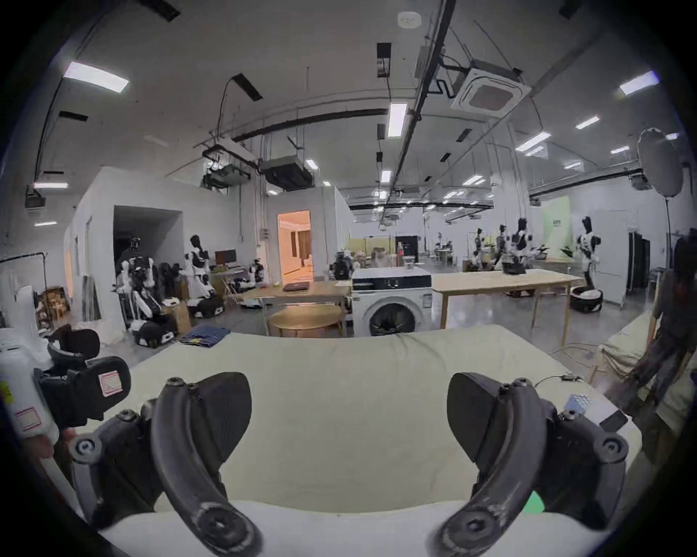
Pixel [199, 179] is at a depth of 4.50 m.
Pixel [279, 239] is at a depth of 6.39 m.
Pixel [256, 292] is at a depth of 1.73 m.
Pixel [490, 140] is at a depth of 4.58 m.
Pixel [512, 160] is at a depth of 4.36 m.
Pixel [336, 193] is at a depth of 6.41 m.
